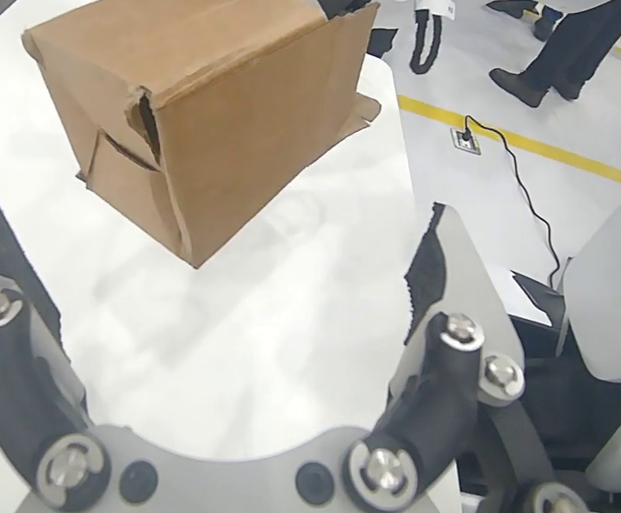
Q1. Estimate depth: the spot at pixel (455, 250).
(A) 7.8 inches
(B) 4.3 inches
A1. (B) 4.3 inches

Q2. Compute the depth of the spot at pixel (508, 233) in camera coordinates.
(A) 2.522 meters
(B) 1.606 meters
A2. (B) 1.606 meters

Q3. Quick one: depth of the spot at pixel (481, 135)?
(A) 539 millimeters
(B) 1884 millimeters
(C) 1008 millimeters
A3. (B) 1884 millimeters

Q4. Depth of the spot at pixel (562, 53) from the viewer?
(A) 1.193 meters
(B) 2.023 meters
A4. (B) 2.023 meters

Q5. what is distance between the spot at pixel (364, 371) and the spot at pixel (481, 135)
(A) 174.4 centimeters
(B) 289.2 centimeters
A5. (A) 174.4 centimeters

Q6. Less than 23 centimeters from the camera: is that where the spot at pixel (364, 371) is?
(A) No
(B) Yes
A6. (A) No

